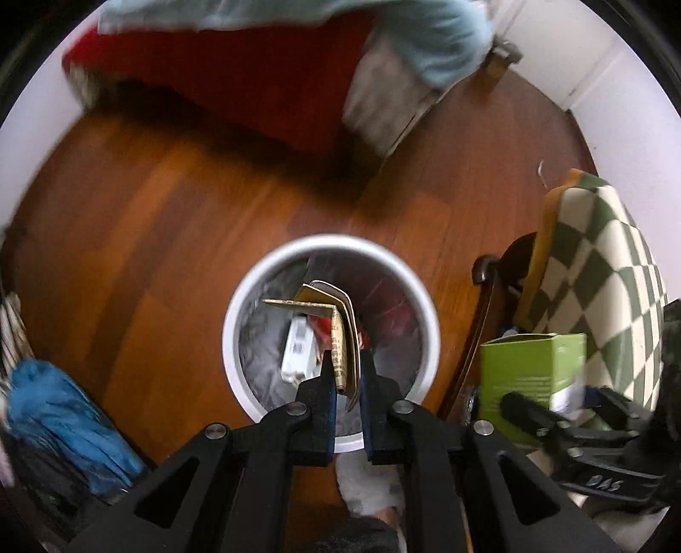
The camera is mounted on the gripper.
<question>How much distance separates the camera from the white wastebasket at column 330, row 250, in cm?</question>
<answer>Approx. 29.9 centimetres</answer>
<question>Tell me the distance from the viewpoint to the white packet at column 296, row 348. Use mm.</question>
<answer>Approx. 427 millimetres</answer>
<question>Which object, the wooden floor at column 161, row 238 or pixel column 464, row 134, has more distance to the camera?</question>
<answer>Pixel column 464, row 134</answer>
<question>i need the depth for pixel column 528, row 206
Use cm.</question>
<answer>Approx. 74.5 centimetres</answer>
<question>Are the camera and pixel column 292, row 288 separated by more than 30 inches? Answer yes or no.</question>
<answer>No</answer>
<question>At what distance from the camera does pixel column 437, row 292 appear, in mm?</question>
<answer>Approx. 594 millimetres</answer>
